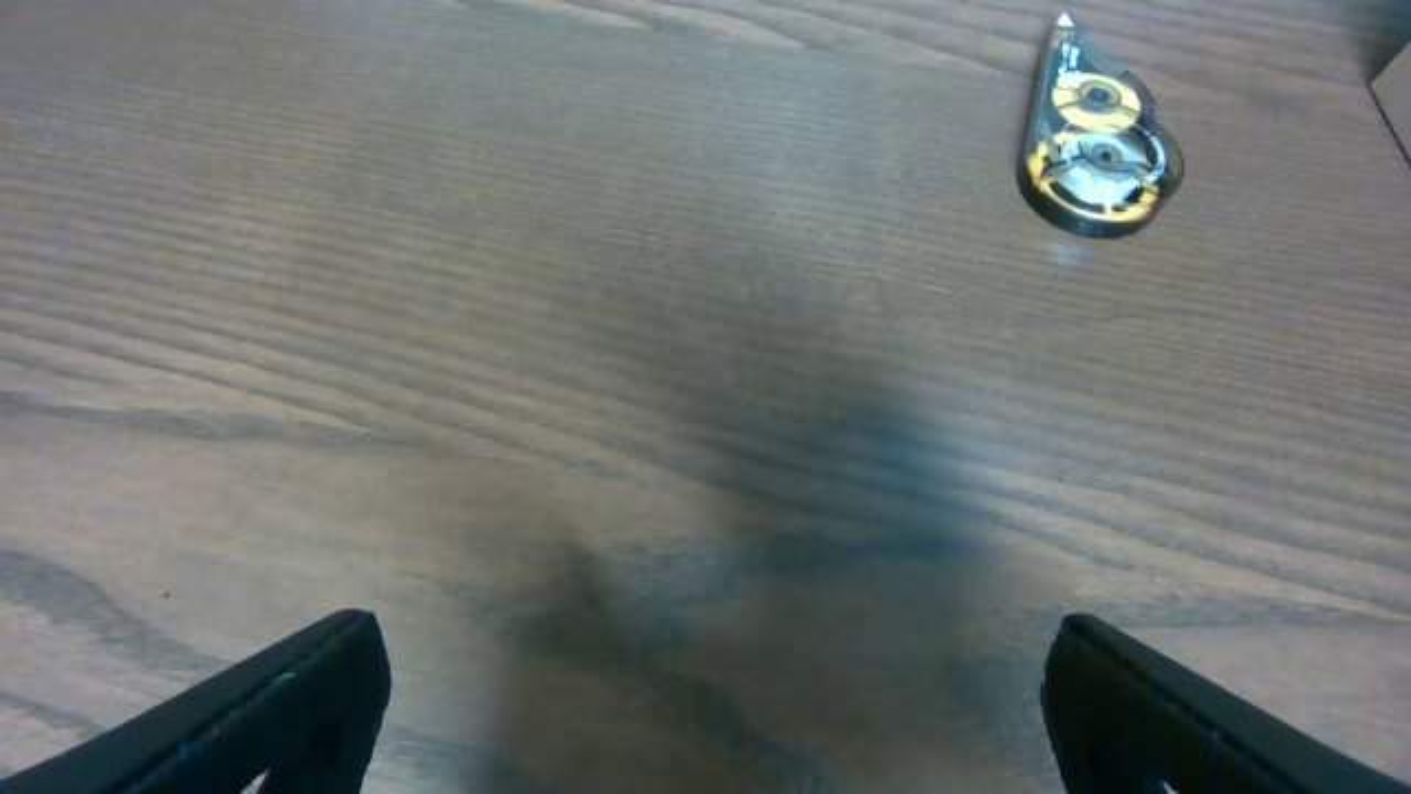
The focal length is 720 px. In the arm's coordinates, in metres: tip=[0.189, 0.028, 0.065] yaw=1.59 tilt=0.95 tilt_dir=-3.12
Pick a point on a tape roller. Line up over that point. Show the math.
Tape roller: at (1099, 157)
Spot straight below the gripper: (704, 706)
Gap right in the picture ≈ 0.122 m
Gap up in the picture ≈ 0.160 m
Picture right, in the arm's axes = (cos(yaw), sin(yaw)) = (cos(1.59), sin(1.59)) = (-0.019, 1.000)
Picture up, in the arm's axes = (-sin(yaw), cos(yaw)) = (-1.000, -0.019)
Move = gap right × picture right + gap up × picture up = 0.122 × (-0.019, 1.000) + 0.160 × (-1.000, -0.019) = (-0.162, 0.119) m
Target = tip + move = (0.189, 0.028) + (-0.162, 0.119) = (0.027, 0.147) m
Distance to move = √((-0.162)² + 0.119²) = 0.201 m
Lined up already (within 0.02 m)? 0.201 ≥ 0.02, so no
